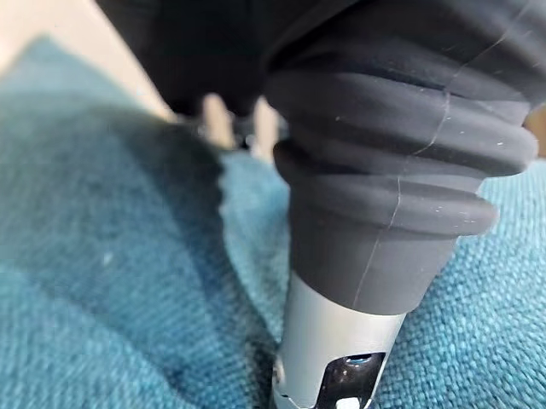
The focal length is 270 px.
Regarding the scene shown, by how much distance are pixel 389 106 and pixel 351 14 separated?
19 millimetres

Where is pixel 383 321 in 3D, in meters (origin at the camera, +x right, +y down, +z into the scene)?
(0.026, 0.025, 0.066)

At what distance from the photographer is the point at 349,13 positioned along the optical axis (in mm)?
53

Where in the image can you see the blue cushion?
[103,282]

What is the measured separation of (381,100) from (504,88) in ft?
0.086

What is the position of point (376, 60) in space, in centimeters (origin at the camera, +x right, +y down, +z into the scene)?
(2.0, -3.2, 5.4)

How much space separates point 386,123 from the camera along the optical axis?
0.054 meters

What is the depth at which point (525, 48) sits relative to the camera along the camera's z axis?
0.050 m

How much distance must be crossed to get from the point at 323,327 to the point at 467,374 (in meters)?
0.041

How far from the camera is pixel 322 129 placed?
6.1 centimetres

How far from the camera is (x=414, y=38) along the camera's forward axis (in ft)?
0.165

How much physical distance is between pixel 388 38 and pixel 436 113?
1.7 cm

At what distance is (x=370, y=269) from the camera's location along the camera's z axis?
0.199 ft

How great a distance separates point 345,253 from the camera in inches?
2.41

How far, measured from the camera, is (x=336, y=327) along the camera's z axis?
0.066 metres
